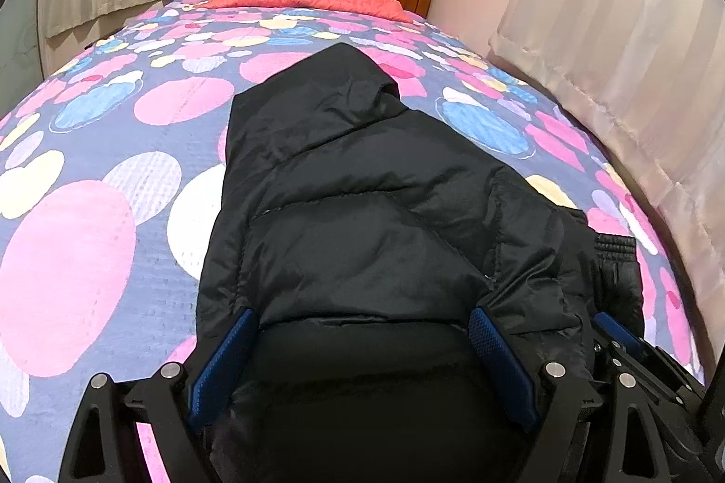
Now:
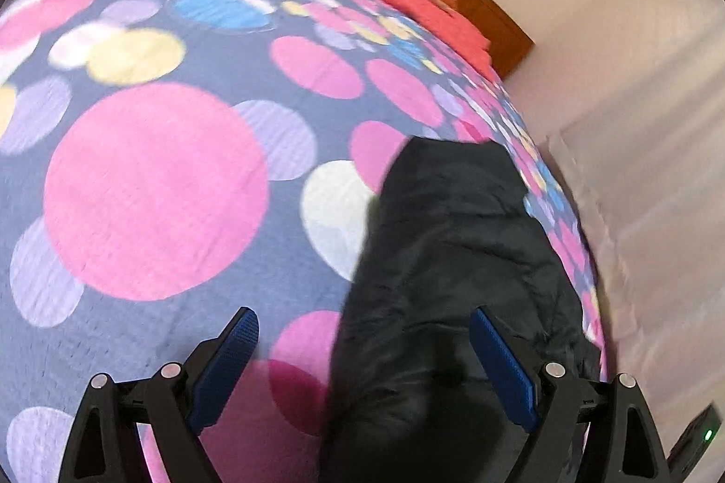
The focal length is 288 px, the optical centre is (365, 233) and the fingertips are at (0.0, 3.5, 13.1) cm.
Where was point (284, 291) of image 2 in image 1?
[156, 326]
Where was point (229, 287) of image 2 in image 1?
[111, 339]
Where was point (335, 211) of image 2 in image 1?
[203, 222]
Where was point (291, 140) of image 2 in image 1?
[155, 178]
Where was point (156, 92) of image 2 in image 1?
[46, 203]
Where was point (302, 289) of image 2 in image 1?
[174, 316]
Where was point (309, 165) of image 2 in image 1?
[174, 191]
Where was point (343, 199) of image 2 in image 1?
[212, 206]
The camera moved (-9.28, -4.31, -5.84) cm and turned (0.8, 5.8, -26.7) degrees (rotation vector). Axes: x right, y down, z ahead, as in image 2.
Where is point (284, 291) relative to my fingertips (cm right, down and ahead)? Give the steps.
Same point in image 1: (156, 326)
Lens distortion: too large to triangulate
Estimated depth: about 17.2 cm
Right of the camera: about -5.0 cm
Down from the camera: about 3.6 cm
Offset = (right, down, depth) - fingertips = (-5.0, 3.6, 17.2) - (0.0, 3.5, 13.1) = (-5.0, 0.1, 4.1) cm
Is that point where the fingertips would close? no
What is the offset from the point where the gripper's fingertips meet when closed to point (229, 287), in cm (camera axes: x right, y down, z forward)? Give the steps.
Same point in image 1: (111, 339)
Lens distortion: too large to triangulate
Estimated depth: about 15.1 cm
Right of the camera: about -7.9 cm
Down from the camera: about 3.1 cm
Offset = (right, down, depth) - fingertips = (-7.9, 3.1, 15.1) - (0.0, 3.5, 13.1) = (-7.9, -0.4, 2.0) cm
Is that point where the fingertips would close? no
